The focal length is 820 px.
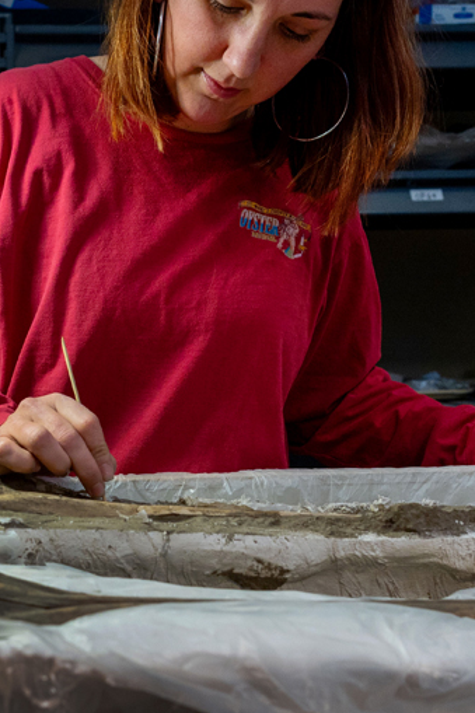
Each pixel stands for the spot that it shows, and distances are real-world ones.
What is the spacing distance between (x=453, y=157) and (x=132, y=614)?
6.91ft

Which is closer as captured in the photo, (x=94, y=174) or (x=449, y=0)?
(x=94, y=174)

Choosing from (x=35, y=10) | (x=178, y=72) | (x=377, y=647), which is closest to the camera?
(x=377, y=647)

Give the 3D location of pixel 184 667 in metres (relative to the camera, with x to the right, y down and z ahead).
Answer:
(-0.02, 0.13, 0.35)

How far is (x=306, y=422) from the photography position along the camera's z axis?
1.27 m

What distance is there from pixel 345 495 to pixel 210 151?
504 millimetres

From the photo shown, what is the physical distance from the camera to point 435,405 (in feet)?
3.75

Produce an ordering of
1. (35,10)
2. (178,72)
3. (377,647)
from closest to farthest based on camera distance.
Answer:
(377,647) < (178,72) < (35,10)

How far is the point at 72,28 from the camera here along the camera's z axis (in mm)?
2061

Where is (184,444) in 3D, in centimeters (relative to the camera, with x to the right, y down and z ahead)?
(-7, 11, 106)

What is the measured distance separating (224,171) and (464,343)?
2.08 meters

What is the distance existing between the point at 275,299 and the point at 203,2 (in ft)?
1.29

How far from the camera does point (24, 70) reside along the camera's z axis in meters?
1.05

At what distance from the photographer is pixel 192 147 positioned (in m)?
1.09

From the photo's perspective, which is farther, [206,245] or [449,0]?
[449,0]

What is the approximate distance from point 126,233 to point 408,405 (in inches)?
18.1

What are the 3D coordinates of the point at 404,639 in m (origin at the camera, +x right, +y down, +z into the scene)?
(0.07, 0.12, 0.38)

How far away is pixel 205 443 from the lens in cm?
107

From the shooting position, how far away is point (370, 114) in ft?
3.74

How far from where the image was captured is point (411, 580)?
659 millimetres

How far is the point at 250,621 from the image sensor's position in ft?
1.21

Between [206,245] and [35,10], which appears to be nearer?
[206,245]

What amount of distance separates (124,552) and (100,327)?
0.44m
